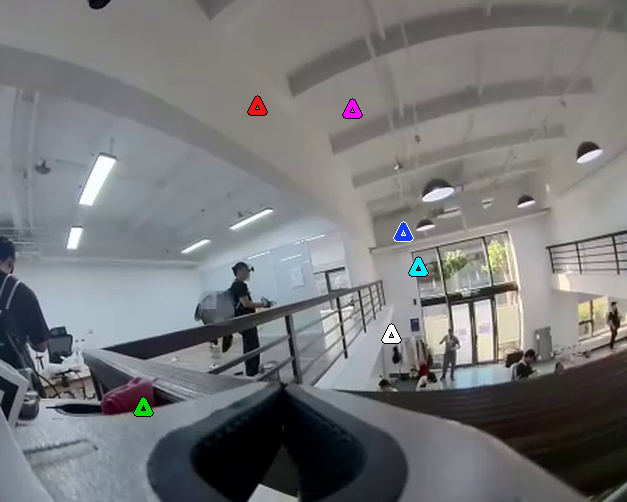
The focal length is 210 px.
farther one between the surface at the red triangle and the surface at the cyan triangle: The surface at the cyan triangle
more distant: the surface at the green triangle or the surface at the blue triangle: The surface at the blue triangle
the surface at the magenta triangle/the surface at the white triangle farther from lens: The surface at the white triangle
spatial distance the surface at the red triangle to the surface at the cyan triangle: 6.74 meters
